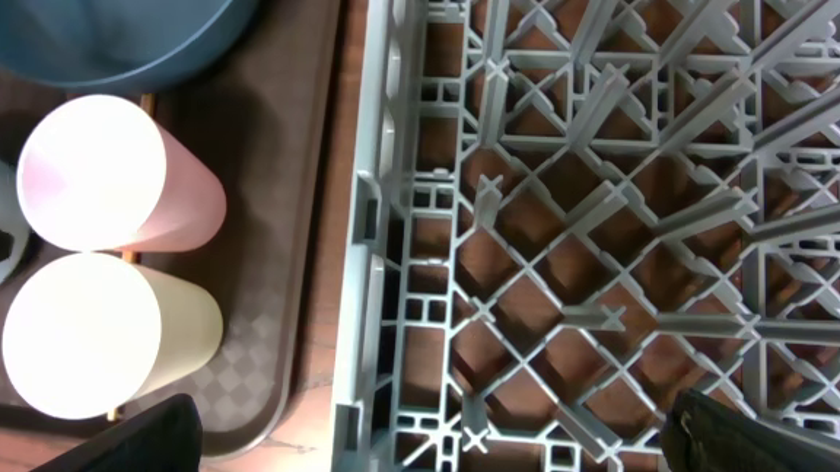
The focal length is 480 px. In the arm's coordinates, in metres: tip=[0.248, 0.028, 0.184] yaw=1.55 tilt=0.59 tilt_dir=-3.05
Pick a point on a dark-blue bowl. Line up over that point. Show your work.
Dark-blue bowl: pixel (89, 45)
Where the gripper would land: (449, 368)
Offset right in the image ≈ -0.247 m
Offset up in the image ≈ 0.216 m
Image right, in the arm's axes = (cos(yaw), sin(yaw)) = (cos(1.55), sin(1.55)) = (0.021, 1.000)
Image up, in the arm's axes = (-sin(yaw), cos(yaw)) = (-1.000, 0.021)
Move = offset right × image right + offset up × image up = -0.247 × (0.021, 1.000) + 0.216 × (-1.000, 0.021) = (-0.221, -0.242) m
Target = tip + move = (0.248, 0.028) + (-0.221, -0.242) = (0.027, -0.214) m
Length of the move = √((-0.221)² + (-0.242)²) = 0.328 m
Already lined up (within 0.02 m)? 0.328 ≥ 0.02, so no
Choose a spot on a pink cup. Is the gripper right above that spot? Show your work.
Pink cup: pixel (118, 191)
Where the gripper would land: (449, 368)
Offset right in the image ≈ -0.154 m
Offset up in the image ≈ 0.086 m
Image right, in the arm's axes = (cos(yaw), sin(yaw)) = (cos(1.55), sin(1.55)) = (0.021, 1.000)
Image up, in the arm's axes = (-sin(yaw), cos(yaw)) = (-1.000, 0.021)
Move = offset right × image right + offset up × image up = -0.154 × (0.021, 1.000) + 0.086 × (-1.000, 0.021) = (-0.089, -0.152) m
Target = tip + move = (0.248, 0.028) + (-0.089, -0.152) = (0.159, -0.124) m
Length of the move = √((-0.089)² + (-0.152)²) = 0.176 m
Lined up (within 0.02 m)? 0.176 ≥ 0.02, so no
